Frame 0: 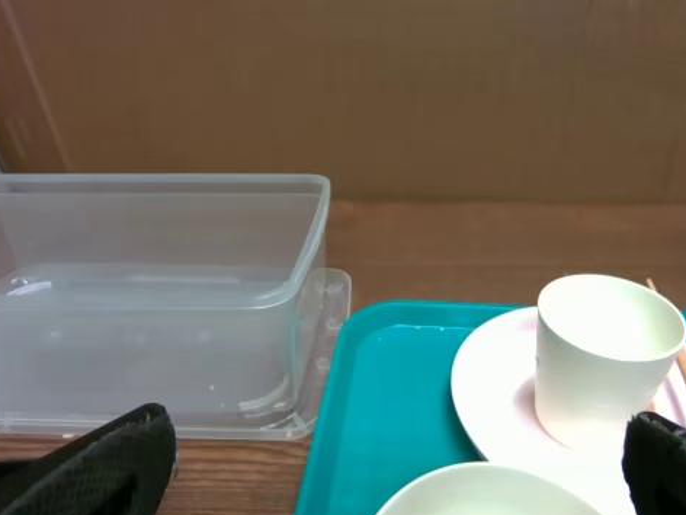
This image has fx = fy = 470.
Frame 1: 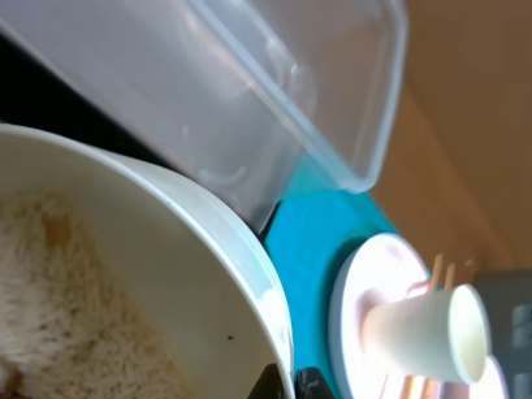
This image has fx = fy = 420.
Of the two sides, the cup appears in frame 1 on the right.
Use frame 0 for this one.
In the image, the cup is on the right.
